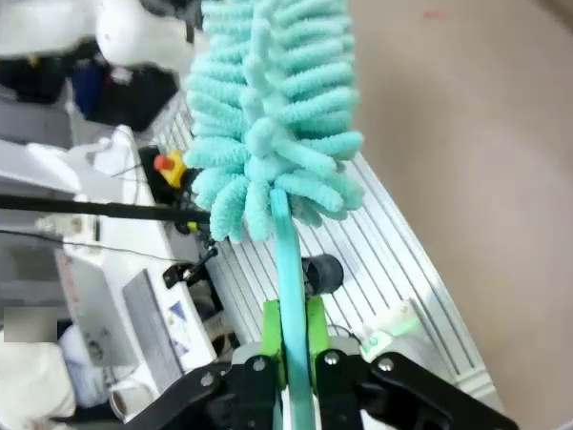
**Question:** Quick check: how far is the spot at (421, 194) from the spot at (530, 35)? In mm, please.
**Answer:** 290 millimetres

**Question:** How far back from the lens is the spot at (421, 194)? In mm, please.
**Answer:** 440 millimetres

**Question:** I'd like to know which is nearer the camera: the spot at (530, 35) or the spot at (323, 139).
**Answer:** the spot at (323, 139)

